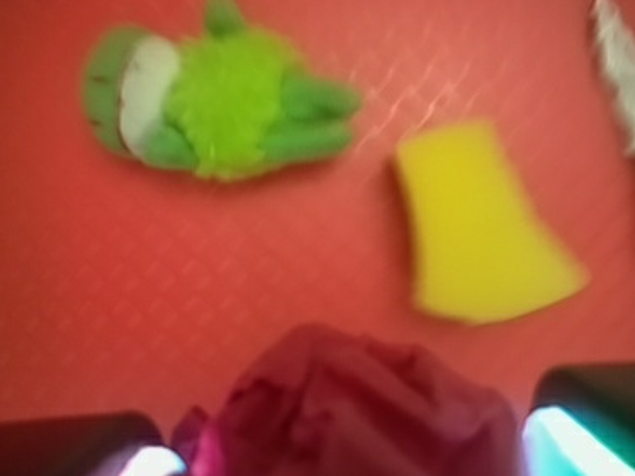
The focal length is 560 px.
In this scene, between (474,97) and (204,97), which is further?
(474,97)

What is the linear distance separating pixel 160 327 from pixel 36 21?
0.104 meters

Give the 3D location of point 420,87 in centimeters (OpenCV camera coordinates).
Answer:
(3.2, -4.7, 17.2)

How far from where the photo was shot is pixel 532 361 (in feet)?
0.584

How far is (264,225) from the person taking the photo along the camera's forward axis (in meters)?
0.178

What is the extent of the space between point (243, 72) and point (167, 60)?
2.1 cm

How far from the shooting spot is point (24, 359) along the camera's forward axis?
18.3 centimetres

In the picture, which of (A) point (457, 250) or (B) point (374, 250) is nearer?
(A) point (457, 250)

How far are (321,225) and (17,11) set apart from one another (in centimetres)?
11.7

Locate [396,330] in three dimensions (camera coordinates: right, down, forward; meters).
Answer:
(0.025, 0.030, 0.179)

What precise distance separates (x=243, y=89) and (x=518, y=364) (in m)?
0.121

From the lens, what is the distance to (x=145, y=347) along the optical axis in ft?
0.596

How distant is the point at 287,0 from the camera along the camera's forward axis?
171 millimetres

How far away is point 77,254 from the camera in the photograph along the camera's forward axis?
0.591ft

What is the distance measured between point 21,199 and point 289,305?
0.091m

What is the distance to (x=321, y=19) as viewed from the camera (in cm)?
17.1

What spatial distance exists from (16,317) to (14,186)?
4.2 centimetres

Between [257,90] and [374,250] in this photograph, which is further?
[374,250]

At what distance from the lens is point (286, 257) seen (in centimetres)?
17.8

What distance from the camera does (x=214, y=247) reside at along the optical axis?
0.586 ft

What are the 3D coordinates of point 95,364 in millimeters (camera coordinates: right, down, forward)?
(-71, 41, 183)
